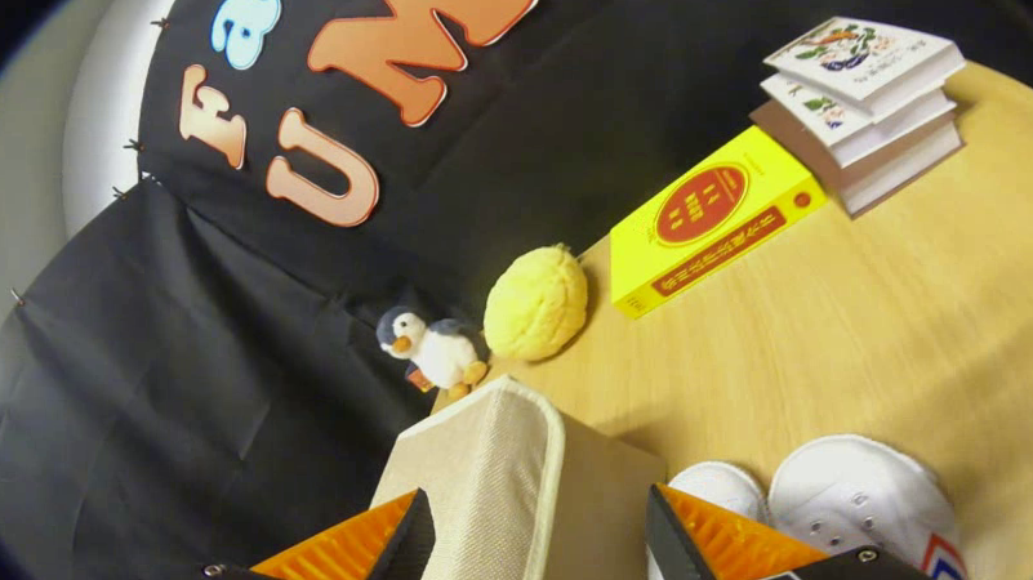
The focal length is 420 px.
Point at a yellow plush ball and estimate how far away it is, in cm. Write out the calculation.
Location: (541, 291)
Endpoints: (486, 303), (586, 303)
Span in pixels = 586 - 486 = 100 px
Physical span ≈ 12.9 cm
Distance from the camera = focal length · physical span / span in pixels = 420 · 12.9 / 100 = 54.2 cm
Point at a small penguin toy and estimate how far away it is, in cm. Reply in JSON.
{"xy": [432, 343], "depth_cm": 73.9}
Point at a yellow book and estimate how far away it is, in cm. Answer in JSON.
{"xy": [747, 192], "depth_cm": 37.6}
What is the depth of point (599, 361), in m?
0.48
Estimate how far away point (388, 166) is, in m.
0.76
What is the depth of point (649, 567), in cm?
23.0
